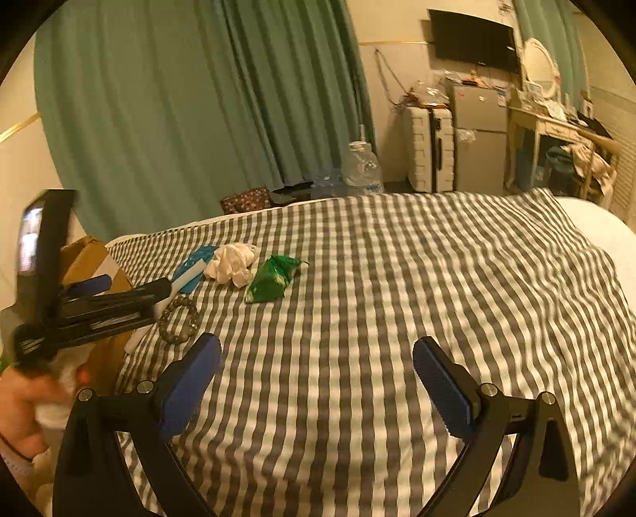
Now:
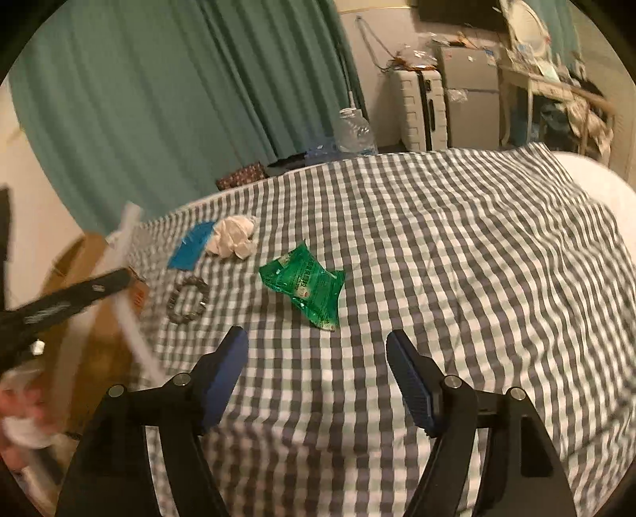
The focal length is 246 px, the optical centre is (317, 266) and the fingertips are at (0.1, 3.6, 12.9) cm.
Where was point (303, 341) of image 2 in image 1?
[292, 377]
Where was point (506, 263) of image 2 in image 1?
[501, 312]
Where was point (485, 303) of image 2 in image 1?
[477, 352]
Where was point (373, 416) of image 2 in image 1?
[356, 457]
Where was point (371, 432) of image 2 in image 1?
[352, 473]
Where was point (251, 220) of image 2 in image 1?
[251, 250]
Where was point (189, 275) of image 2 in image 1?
[184, 296]
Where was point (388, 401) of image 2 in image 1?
[372, 444]
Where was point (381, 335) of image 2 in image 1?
[371, 379]
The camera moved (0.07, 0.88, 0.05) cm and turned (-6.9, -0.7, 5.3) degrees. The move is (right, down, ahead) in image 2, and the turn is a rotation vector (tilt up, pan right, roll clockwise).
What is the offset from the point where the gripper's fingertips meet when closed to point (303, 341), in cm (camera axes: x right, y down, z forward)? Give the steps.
Same point in image 1: (292, 377)
Lens distortion: small
Without the rotation = (292, 377) rotated by (6.9, 0.7, -5.3) degrees = (305, 345)
Parallax in y = 345 - 341 = 4 px, too small to triangulate
Depth by eye ≈ 21.3 cm
Right of the camera = (x - centre x) · depth / focal length = (303 - 317) · 21.3 / 246 = -1.2 cm
Down from the camera = (y - centre y) · depth / focal length = (341 - 266) · 21.3 / 246 = 6.5 cm
From the fingertips = (right, down, depth) - fingertips = (-1.2, 6.5, 21.3) - (0.1, 3.6, 12.9) = (-1.3, 2.9, 8.4) cm
If I closed now, would that point be between the fingertips? no
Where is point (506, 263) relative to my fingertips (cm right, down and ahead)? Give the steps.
Same point in image 1: (501, 312)
Lens distortion: too large to triangulate
Depth by eye ≈ 18.4 cm
Right of the camera ≈ 18.0 cm
Down from the camera ≈ -0.4 cm
From the fingertips = (right, down, depth) - fingertips = (18.0, -0.4, 18.4) - (0.1, 3.6, 12.9) = (17.9, -4.0, 5.5) cm
If I closed now, would that point be between the fingertips? no
